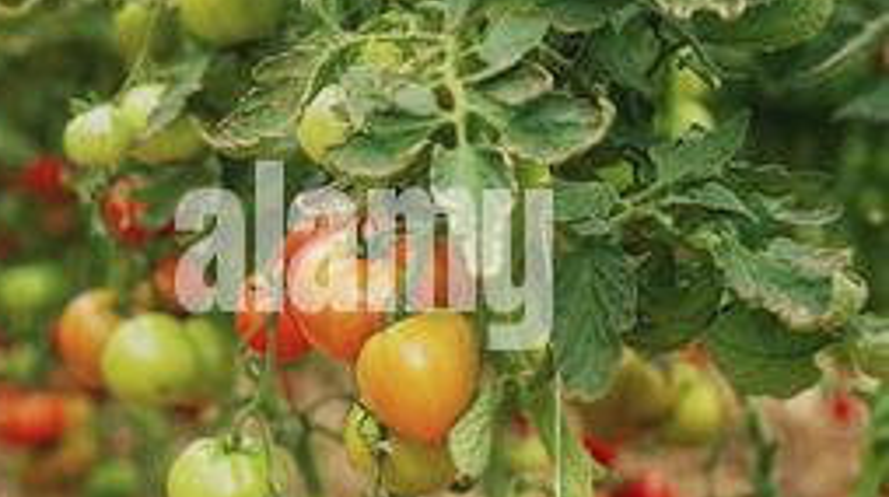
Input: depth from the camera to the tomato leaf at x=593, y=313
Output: 1424 millimetres
